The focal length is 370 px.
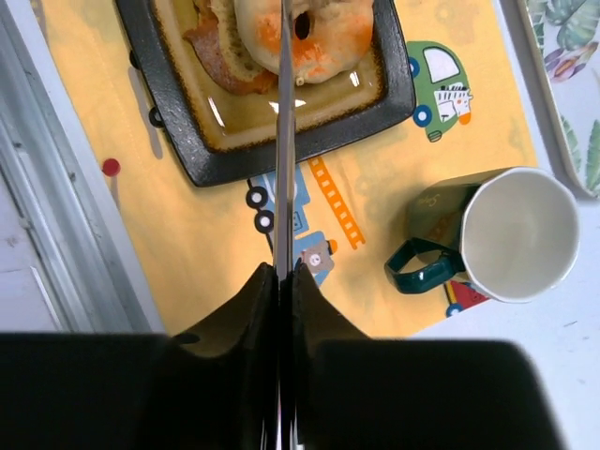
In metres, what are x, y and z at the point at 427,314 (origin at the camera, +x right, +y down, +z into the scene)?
(0.117, 0.078, 0.339)

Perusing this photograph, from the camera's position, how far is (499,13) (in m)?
0.327

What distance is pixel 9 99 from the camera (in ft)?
0.893

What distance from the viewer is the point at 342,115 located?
0.295 m

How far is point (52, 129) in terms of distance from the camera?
0.914 ft

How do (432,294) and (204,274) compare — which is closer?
(204,274)

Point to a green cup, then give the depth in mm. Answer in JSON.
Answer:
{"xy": [516, 235], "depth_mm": 232}

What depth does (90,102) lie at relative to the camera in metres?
0.281

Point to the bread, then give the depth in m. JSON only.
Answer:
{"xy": [323, 32], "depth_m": 0.262}

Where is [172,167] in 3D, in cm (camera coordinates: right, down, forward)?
(-10.3, -5.1, 29.4)

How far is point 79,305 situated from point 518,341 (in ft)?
1.313

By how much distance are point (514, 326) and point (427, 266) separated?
0.629ft

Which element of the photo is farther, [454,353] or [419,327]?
[419,327]

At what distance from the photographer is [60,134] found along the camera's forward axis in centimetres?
27.9

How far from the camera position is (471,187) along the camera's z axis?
22.7 cm

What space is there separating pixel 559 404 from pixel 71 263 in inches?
18.79

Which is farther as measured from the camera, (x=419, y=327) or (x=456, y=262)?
(x=419, y=327)

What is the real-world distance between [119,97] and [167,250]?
12.6 centimetres

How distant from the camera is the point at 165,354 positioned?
38 millimetres

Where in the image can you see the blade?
(283, 141)
